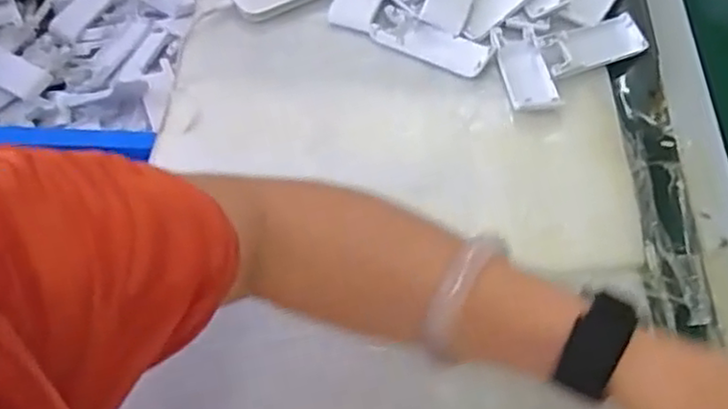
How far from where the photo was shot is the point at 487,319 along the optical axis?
1.134ft

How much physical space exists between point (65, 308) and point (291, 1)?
444 mm

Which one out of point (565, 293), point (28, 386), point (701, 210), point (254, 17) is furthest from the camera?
point (254, 17)

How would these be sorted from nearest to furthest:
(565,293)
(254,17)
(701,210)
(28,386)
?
(28,386), (565,293), (701,210), (254,17)

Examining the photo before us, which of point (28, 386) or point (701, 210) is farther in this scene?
point (701, 210)

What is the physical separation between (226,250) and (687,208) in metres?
0.37

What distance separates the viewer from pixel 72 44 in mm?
818

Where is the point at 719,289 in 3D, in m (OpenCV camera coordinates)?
(0.250, 0.060, 0.467)

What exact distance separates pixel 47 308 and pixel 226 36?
419 millimetres

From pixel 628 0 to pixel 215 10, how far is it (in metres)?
0.38

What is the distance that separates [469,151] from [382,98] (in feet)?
0.28

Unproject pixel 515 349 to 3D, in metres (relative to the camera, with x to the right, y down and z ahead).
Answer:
(0.078, 0.073, 0.345)

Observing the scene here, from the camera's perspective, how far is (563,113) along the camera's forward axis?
53.5cm

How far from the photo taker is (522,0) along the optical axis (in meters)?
0.62

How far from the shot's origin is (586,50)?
582 mm

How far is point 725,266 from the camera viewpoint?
1.566 feet

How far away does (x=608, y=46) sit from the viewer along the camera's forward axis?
0.59m

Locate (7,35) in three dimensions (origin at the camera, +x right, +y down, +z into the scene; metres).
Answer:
(-0.384, -0.184, 0.798)

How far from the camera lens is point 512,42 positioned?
59.4cm

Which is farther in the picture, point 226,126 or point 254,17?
point 254,17

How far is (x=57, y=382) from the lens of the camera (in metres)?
0.22

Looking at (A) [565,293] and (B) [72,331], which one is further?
(A) [565,293]

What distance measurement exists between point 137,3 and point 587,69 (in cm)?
55.4
